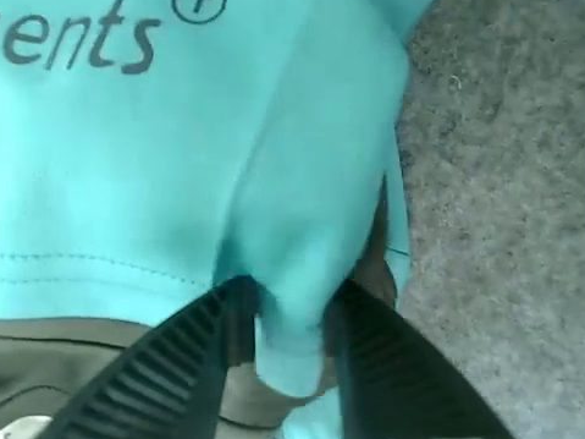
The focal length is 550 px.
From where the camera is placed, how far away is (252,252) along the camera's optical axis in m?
0.122

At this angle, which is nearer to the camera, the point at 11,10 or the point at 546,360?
the point at 11,10

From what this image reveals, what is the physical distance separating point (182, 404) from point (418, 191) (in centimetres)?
10.4

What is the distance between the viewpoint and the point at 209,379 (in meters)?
0.104

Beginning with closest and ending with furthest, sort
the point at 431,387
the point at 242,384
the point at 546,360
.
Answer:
the point at 431,387, the point at 242,384, the point at 546,360

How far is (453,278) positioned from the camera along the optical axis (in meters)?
0.178

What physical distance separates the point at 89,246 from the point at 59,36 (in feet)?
0.148

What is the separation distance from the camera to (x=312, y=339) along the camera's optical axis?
0.413 ft

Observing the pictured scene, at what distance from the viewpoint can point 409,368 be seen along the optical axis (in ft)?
0.330

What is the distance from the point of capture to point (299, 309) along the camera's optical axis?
0.123 meters

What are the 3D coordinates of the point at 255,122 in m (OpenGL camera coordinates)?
(-0.008, 0.020, -0.114)

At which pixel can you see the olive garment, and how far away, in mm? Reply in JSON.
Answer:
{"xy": [4, 366], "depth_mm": 148}

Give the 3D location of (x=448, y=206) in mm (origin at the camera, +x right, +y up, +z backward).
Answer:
(48, 4, -173)

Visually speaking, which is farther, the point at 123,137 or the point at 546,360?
the point at 546,360

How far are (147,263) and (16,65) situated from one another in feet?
0.166

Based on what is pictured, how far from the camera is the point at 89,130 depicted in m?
0.117

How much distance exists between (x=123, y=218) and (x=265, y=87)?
4.1 centimetres

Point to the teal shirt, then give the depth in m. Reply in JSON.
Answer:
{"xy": [116, 152], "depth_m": 0.117}

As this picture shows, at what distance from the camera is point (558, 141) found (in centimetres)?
17.0
